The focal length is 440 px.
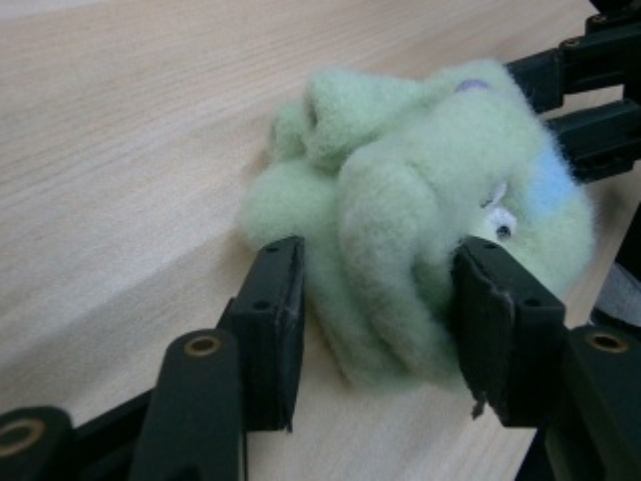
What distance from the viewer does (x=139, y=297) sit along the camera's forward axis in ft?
0.345

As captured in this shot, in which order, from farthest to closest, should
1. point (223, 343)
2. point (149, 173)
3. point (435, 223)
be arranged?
point (149, 173) > point (435, 223) > point (223, 343)

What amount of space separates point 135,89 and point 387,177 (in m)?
0.082

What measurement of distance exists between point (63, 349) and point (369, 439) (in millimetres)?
76

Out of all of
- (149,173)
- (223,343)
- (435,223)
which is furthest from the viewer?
(149,173)

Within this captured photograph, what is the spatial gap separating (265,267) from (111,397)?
0.046 metres

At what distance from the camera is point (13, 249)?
0.324ft

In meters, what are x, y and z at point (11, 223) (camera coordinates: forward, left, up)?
(0.101, 0.069, 0.004)

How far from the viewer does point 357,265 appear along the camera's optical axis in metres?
0.097

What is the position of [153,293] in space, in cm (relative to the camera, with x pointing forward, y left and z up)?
(10.7, 4.0, -1.3)

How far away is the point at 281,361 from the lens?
71mm

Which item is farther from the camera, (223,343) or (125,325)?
(125,325)

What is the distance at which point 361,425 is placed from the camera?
114 millimetres

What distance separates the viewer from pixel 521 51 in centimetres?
24.4

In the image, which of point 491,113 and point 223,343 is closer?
point 223,343

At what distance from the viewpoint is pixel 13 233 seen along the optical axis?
100 mm

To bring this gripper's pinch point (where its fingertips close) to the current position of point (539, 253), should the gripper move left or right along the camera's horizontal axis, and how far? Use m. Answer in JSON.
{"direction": "right", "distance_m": 0.041}

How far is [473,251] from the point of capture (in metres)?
0.085

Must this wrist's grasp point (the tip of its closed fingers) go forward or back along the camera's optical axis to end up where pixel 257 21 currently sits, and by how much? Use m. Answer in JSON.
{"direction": "forward", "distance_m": 0.049}

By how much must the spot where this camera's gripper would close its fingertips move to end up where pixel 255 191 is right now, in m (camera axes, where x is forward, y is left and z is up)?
(0.003, 0.033, 0.021)

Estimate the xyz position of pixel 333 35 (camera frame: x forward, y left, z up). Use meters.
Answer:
(0.177, -0.006, 0.084)

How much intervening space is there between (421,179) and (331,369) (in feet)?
0.186

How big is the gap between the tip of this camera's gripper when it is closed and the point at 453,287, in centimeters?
2.7

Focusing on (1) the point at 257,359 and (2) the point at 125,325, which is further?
(2) the point at 125,325

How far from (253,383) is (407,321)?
0.109ft

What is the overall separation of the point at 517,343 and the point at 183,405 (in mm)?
49

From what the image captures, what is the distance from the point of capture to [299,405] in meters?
0.110
